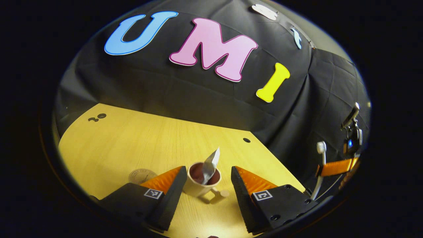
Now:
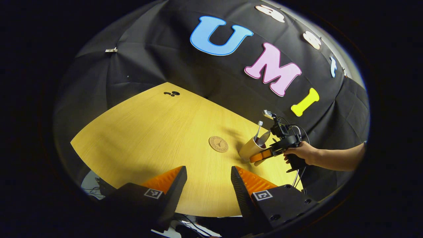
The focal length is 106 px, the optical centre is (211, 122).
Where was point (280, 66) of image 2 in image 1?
[223, 41]
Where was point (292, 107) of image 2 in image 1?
[257, 93]
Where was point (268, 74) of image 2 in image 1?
[207, 55]
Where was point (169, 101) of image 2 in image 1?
[90, 129]
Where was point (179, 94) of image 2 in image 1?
[105, 115]
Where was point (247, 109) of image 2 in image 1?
[194, 111]
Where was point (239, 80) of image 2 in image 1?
[168, 75]
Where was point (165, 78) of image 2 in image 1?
[96, 99]
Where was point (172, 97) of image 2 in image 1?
[96, 122]
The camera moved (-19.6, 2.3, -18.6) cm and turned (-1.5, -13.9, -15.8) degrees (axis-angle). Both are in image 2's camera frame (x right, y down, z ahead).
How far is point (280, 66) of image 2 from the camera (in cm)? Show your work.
Same point in image 1: (223, 41)
Lens distortion: too large to triangulate
Depth by eye ≈ 48.8 cm
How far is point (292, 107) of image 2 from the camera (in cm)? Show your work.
Same point in image 1: (257, 93)
Lens distortion: too large to triangulate
Depth by eye ≈ 65.5 cm
